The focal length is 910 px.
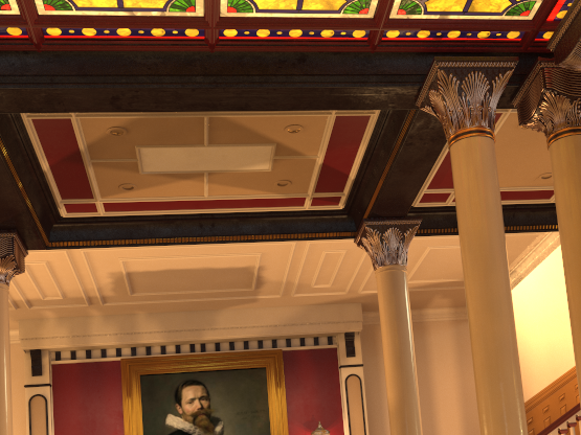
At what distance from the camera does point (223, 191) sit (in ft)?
33.1

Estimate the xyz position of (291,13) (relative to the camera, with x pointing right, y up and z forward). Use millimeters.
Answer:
(0, 1445, 7176)

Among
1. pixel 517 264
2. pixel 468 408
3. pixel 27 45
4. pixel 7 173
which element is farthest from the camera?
pixel 468 408

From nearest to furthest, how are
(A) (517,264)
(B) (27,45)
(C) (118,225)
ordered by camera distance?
(B) (27,45)
(C) (118,225)
(A) (517,264)

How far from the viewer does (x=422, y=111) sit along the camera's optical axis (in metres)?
8.06

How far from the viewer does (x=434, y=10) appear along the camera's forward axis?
7.25 metres

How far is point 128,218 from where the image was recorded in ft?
34.3

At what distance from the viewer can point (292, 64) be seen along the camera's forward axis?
24.8 feet

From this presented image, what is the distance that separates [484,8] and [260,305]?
8025 millimetres

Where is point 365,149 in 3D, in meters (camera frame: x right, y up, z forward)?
(0.74, 0.66, 9.35)

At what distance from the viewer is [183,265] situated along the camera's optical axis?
12465mm

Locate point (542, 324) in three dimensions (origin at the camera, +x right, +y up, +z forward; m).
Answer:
(4.40, -1.80, 15.60)

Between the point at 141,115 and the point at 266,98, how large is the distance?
131cm

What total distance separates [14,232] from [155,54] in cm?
324

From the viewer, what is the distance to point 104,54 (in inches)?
292

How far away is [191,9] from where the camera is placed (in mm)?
7073

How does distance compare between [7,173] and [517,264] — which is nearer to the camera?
[7,173]

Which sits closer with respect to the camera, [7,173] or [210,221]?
[7,173]

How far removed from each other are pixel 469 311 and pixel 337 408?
800 cm

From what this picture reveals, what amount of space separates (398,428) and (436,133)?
3169mm

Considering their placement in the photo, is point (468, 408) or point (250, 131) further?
point (468, 408)

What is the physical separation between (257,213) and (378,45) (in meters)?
3.45

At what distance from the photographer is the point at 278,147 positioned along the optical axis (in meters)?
9.21
